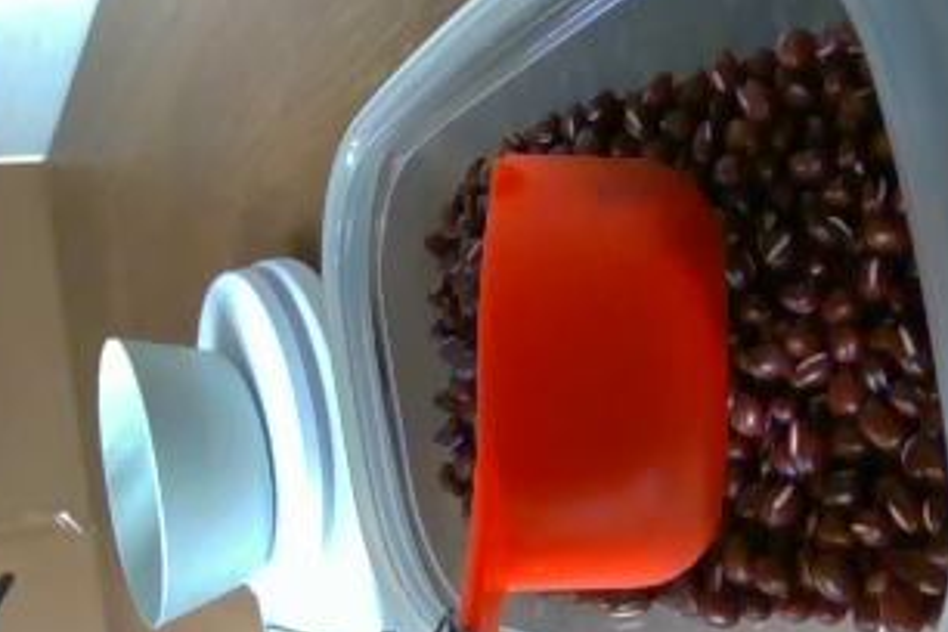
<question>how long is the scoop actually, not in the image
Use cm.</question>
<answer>~5.7 cm.</answer>
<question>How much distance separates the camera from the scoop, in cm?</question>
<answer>~11.8 cm.</answer>
